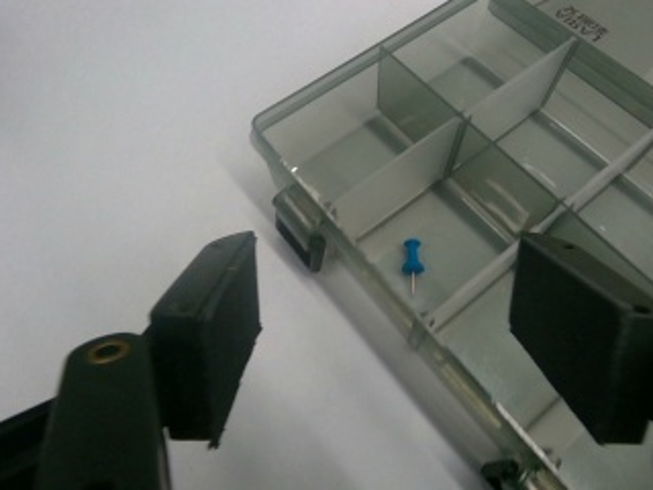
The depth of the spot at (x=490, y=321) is 17 centimeters.
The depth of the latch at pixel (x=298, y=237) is 17 centimeters.
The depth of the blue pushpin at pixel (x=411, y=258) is 18 centimeters.
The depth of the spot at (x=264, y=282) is 18 centimeters.
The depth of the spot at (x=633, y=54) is 22 centimeters.
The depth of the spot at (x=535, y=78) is 18 centimeters.
